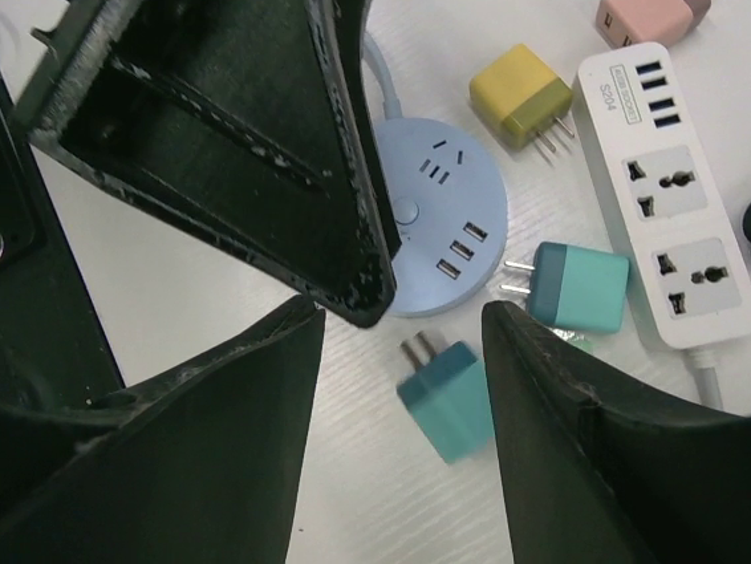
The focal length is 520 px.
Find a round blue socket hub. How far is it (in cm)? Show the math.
Position in the image: (443, 178)
Opposite edges: (438, 122), (452, 307)
Span in the image = sqrt((452 - 438)^2 + (307 - 122)^2) = 186 px
Physical span: about 10.0 cm
Distance from the camera = focal length * physical span / span in the image = 520 * 10.0 / 186 = 28.0 cm
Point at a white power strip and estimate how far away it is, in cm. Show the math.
Position in the image: (665, 212)
Opposite edges: (610, 52), (707, 344)
Span in the image = sqrt((707 - 610)^2 + (344 - 52)^2) = 308 px
Physical span: about 15.5 cm
Distance from the camera = focal length * physical span / span in the image = 520 * 15.5 / 308 = 26.2 cm
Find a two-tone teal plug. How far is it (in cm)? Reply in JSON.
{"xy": [579, 284], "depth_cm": 25.9}
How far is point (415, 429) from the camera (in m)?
0.282
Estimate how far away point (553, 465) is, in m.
0.077
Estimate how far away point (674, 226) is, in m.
0.254
